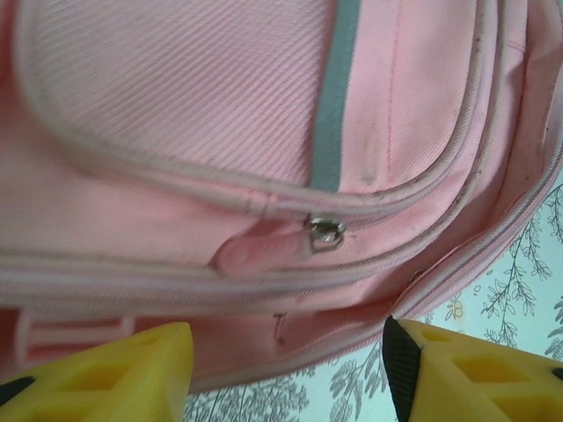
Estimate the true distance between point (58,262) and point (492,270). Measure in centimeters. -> 22.1 centimeters
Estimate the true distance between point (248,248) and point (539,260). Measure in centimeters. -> 20.6 centimeters
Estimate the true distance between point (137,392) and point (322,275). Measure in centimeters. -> 7.0 centimeters
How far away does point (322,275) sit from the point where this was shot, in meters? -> 0.118 meters
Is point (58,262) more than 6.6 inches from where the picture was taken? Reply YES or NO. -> NO
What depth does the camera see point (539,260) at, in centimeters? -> 21.6 centimeters
